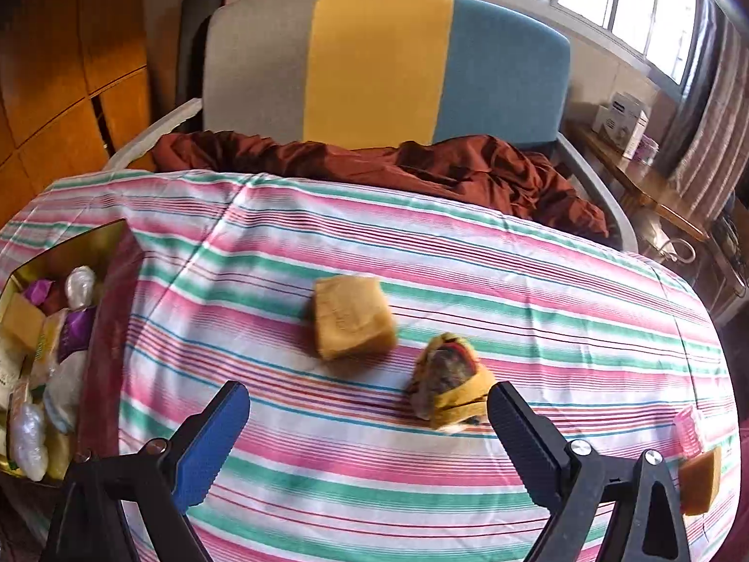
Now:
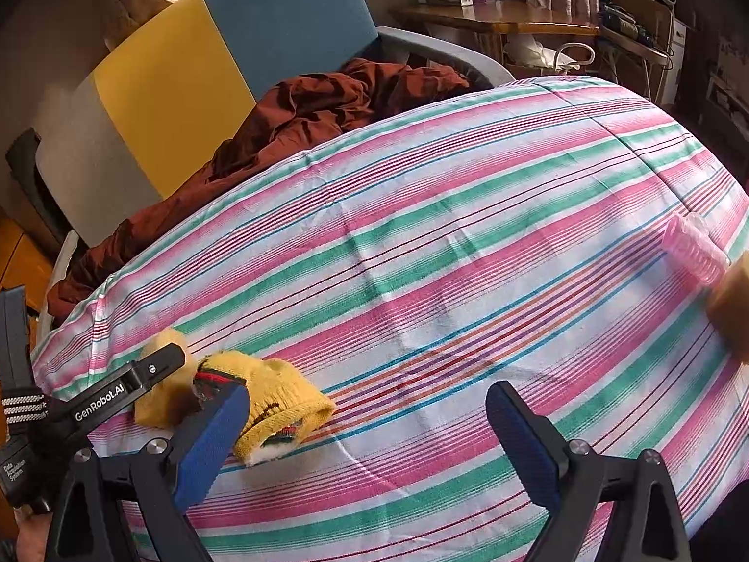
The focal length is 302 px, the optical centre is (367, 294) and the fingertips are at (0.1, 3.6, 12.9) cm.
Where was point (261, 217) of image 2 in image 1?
[465, 244]
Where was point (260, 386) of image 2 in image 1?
[484, 378]
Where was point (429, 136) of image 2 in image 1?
[586, 268]
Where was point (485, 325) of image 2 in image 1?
[583, 408]
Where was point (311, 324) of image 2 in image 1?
[490, 350]
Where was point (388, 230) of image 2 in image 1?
[551, 319]
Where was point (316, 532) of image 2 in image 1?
[442, 502]
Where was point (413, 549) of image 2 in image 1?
[502, 532]
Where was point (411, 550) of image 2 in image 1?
[501, 533]
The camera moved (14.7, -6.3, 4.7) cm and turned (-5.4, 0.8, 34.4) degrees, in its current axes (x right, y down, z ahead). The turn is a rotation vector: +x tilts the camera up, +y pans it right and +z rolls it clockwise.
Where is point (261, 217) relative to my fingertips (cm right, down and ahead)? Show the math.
Match in image 1: (465, 244)
Lens distortion: too large to triangulate
Depth ≈ 26.9 cm
Right of the camera ≈ -10.2 cm
Down from the camera ≈ -7.3 cm
From the fingertips = (right, down, depth) − fingertips = (-10.2, -7.3, 26.9) − (0.1, 3.6, 12.9) = (-10.3, -10.9, 14.0) cm
Between the fingers? no
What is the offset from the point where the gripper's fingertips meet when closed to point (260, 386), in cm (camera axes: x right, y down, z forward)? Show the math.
Match in image 1: (484, 378)
Lens distortion: too large to triangulate
Depth ≈ 14.5 cm
Right of the camera ≈ -5.6 cm
Down from the camera ≈ 4.8 cm
From the fingertips = (right, down, depth) − fingertips = (-5.6, 4.8, 14.5) − (0.1, 3.6, 12.9) = (-5.7, 1.2, 1.6) cm
Between the fingers? no
